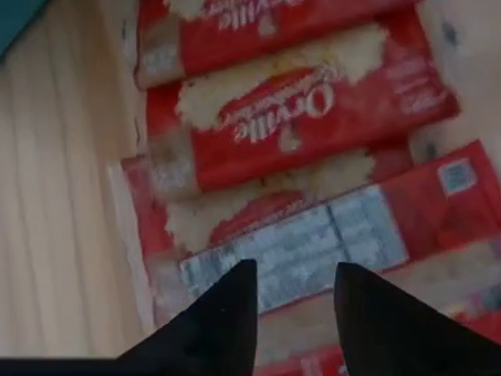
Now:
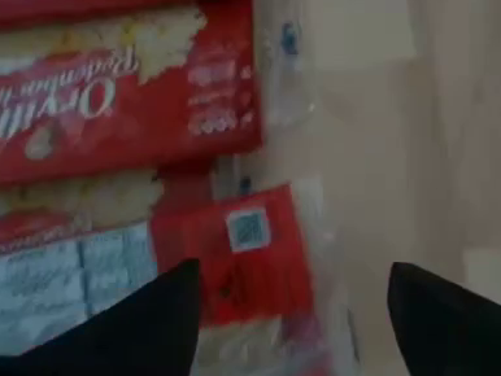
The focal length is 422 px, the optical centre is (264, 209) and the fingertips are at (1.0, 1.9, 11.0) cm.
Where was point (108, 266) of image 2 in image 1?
[353, 219]
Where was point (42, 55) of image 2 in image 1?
[262, 79]
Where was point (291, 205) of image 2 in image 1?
[485, 153]
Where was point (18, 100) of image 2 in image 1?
[258, 114]
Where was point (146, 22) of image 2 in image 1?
[339, 41]
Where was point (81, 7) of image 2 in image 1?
[290, 39]
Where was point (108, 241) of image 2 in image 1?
[349, 202]
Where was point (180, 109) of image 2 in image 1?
[390, 98]
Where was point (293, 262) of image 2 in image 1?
[496, 195]
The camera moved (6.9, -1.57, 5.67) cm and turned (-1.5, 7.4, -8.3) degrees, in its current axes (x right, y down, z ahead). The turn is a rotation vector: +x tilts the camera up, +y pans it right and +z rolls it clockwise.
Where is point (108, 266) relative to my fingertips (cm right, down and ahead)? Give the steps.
Same point in image 1: (353, 219)
Lens distortion: small
Corrected for the turn = (353, 219) rotated by (1.5, -7.4, 8.3) degrees = (296, 216)
Parallax in x = 296 − 108 = 188 px
Pixels from centre = 296 − 264 = 32 px
Depth = (focal length × move right − pixels from centre × move ahead) / parallax = (422 × 6.9 − 32 × 5.67) / 188 = (2911.8 − 181.44) / 188 = 2730.36 / 188 = 14.5 cm
Right of the camera = (x − centre x) × depth / focal length = (108 − 264) × 14.5 / 422 = -5.4 cm
Down from the camera = (y − centre y) × depth / focal length = (266 − 209) × 14.5 / 422 = 2.0 cm
Offset = (right, down, depth) − fingertips = (-5.4, 2.0, 14.5) − (1.0, 1.9, 11.0) = (-6.4, 0.1, 3.5) cm
Between the fingers? no
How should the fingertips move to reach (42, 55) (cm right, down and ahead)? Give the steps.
Same point in image 1: (262, 79)
Lens distortion: small
Corrected for the turn = (262, 79) rotated by (1.5, -7.4, 8.3) degrees = (227, 63)
Parallax in x = 227 − 42 = 185 px
Pixels from centre = 227 − 264 = -37 px
Depth = (focal length × move right − pixels from centre × move ahead) / parallax = (422 × 6.9 − (-37) × 5.67) / 185 = (2911.8 − (-209.79)) / 185 = 3121.59 / 185 = 16.9 cm
Right of the camera = (x − centre x) × depth / focal length = (42 − 264) × 16.9 / 422 = -8.9 cm
Down from the camera = (y − centre y) × depth / focal length = (55 − 209) × 16.9 / 422 = -6.2 cm
Offset = (right, down, depth) − fingertips = (-8.9, -6.2, 16.9) − (1.0, 1.9, 11.0) = (-9.9, -8.1, 5.9) cm
Between the fingers? no
